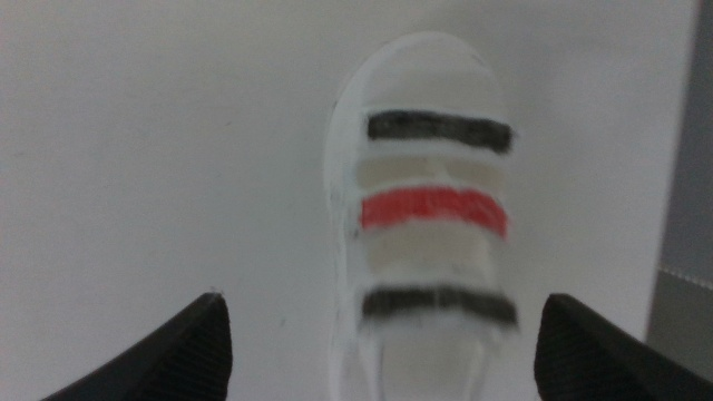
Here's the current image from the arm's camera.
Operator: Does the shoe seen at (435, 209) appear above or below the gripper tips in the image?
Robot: above
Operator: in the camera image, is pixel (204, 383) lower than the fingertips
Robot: yes
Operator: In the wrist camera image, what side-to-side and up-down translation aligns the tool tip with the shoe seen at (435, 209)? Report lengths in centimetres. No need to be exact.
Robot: 2 cm to the right, then 2 cm up
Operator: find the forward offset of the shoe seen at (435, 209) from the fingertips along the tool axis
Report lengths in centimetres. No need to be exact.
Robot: ~3 cm
